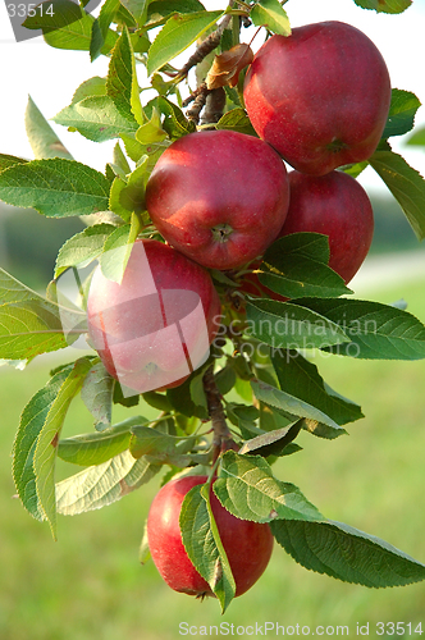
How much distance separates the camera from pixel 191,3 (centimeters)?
46.4 cm
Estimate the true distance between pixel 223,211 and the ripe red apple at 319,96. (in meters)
0.074 m
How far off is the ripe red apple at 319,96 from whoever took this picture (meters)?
0.433 m
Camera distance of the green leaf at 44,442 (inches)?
17.7 in
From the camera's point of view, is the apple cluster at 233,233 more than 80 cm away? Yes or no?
no
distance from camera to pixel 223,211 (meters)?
0.428 m
